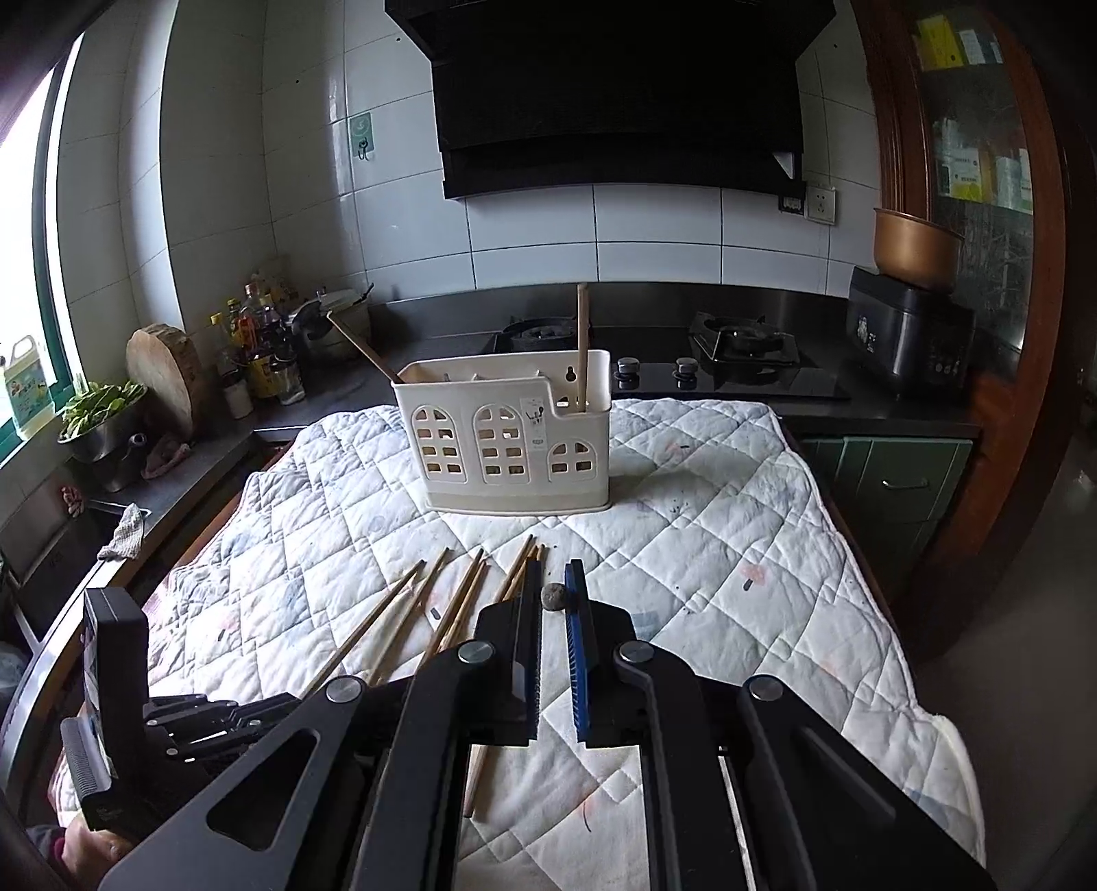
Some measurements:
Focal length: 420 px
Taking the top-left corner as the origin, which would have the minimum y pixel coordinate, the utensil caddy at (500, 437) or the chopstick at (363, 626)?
the utensil caddy
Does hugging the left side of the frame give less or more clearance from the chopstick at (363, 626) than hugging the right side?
less
